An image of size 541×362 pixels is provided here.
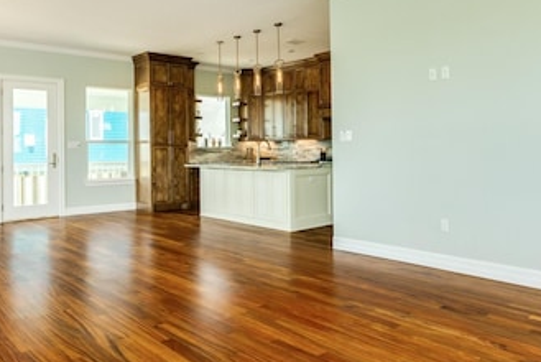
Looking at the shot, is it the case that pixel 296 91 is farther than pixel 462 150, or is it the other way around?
pixel 296 91

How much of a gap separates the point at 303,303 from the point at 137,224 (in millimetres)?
4454

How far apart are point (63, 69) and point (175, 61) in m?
1.95

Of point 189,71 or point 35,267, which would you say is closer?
point 35,267

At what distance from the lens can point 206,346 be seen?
2.81m

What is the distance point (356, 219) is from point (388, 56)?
1743 mm

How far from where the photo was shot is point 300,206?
6.63 metres

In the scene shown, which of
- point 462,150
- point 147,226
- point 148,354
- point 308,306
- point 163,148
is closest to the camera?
point 148,354

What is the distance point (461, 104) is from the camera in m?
4.06

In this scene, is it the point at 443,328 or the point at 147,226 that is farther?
the point at 147,226

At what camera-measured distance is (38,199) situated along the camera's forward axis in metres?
7.97

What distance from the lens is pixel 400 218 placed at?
182 inches

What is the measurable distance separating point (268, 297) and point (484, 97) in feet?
8.02

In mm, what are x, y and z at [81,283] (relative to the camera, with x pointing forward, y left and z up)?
(4126, 1608, -861)

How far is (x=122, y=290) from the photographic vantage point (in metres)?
3.92

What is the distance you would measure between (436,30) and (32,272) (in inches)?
174

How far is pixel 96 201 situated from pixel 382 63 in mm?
6052

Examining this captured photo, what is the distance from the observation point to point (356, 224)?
16.6ft

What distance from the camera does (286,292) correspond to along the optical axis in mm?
3784

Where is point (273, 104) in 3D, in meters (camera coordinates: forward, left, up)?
(9.60, -0.08, 1.61)

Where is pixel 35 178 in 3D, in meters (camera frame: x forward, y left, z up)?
(7.94, 3.91, 0.07)

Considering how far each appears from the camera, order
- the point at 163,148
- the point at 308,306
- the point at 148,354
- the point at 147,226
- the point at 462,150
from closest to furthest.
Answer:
1. the point at 148,354
2. the point at 308,306
3. the point at 462,150
4. the point at 147,226
5. the point at 163,148

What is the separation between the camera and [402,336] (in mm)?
2875
